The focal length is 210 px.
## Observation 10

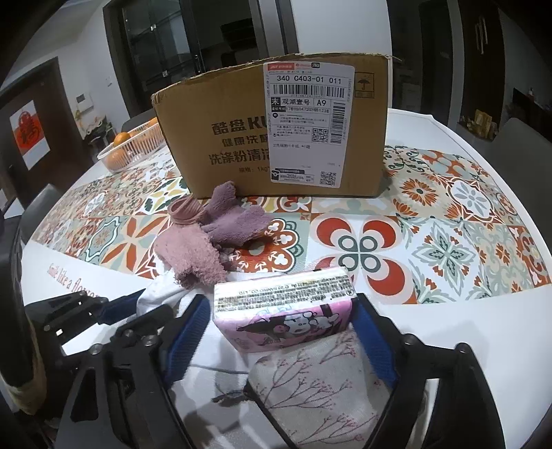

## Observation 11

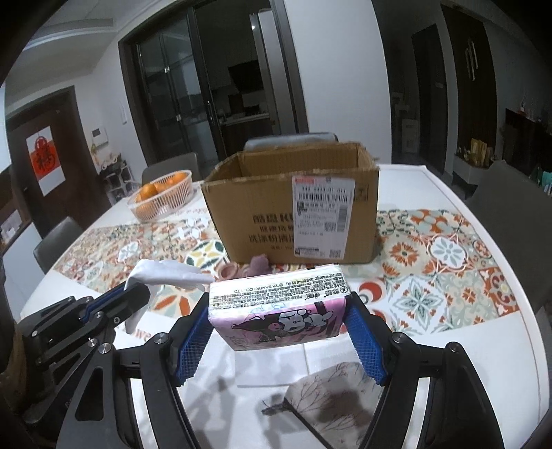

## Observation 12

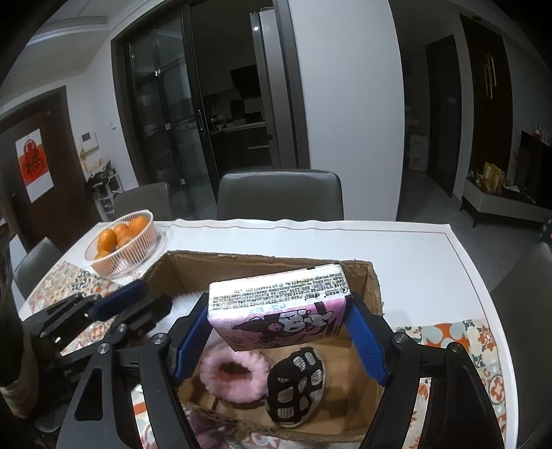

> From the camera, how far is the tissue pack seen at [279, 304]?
9.5 centimetres
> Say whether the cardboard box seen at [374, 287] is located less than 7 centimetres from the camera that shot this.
no
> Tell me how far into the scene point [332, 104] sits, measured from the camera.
100.0 centimetres
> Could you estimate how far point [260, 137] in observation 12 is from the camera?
301.8 centimetres
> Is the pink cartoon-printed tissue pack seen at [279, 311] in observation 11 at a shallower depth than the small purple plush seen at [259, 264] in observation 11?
yes
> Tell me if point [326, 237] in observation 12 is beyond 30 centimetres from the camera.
yes
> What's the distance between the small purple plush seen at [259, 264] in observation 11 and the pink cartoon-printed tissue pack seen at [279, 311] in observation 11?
22.5 centimetres
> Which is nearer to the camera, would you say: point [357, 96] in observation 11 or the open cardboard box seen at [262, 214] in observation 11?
the open cardboard box seen at [262, 214] in observation 11
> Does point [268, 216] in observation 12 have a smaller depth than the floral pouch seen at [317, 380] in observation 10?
no
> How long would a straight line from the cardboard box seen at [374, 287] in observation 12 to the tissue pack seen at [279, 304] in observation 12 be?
9.8 centimetres
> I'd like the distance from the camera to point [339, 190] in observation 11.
23.9 centimetres
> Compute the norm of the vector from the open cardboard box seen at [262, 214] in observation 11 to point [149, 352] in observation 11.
23.4 centimetres
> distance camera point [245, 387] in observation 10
11.1 centimetres
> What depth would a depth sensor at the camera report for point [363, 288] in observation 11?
27.3 centimetres
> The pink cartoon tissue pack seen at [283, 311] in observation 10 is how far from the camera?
9.4 centimetres
